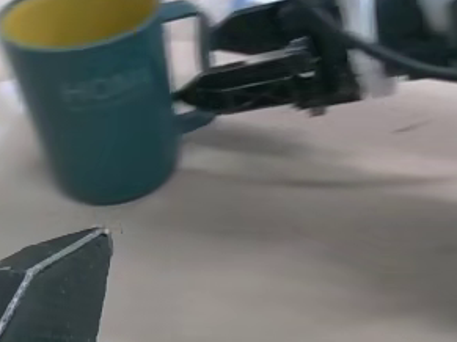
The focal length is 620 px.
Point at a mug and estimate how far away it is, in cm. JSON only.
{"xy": [91, 83], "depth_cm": 28.3}
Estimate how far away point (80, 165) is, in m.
0.314
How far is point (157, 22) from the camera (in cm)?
28.5
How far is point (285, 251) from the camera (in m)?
0.289
